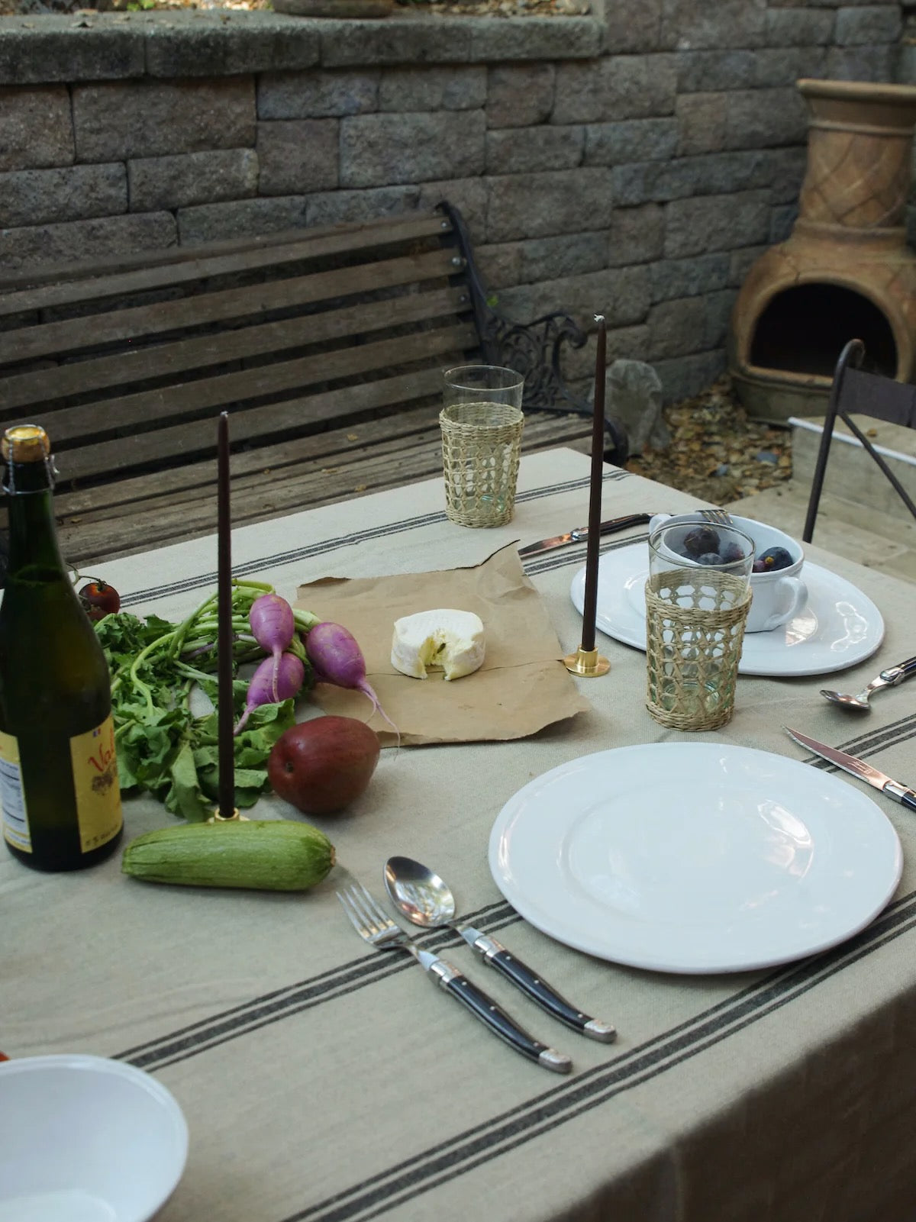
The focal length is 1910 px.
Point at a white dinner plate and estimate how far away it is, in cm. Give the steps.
Location: (695, 856)
Edge pixels: (490, 848), (901, 863)
Span in the image = sqrt((901 - 490)**2 + (863 - 848)**2) = 411 px
True span ~ 28.4 cm
Depth = focal length * true span / span in the image = 1910 * 28.4 / 411 = 132.0 cm
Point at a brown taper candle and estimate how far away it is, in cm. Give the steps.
Location: (224, 632)
Edge pixels: (224, 412), (227, 815)
Span in the image = sqrt((227 - 224)**2 + (815 - 412)**2) = 403 px
True span ~ 27.3 cm
Depth = focal length * true span / span in the image = 1910 * 27.3 / 403 = 129.4 cm
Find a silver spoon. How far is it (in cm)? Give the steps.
Location: (439, 910)
Edge pixels: (385, 866), (610, 1043)
Span in the image = sqrt((610 - 385)**2 + (1043 - 866)**2) = 286 px
True span ~ 19.0 cm
Depth = focal length * true span / span in the image = 1910 * 19.0 / 286 = 126.9 cm
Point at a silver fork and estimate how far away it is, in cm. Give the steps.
Location: (445, 975)
Edge pixels: (337, 892), (567, 1071)
Span in the image = sqrt((567 - 337)**2 + (1071 - 892)**2) = 291 px
True span ~ 18.4 cm
Depth = focal length * true span / span in the image = 1910 * 18.4 / 291 = 120.8 cm
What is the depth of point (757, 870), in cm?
130.5
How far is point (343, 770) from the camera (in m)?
1.349
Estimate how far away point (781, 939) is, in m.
1.232
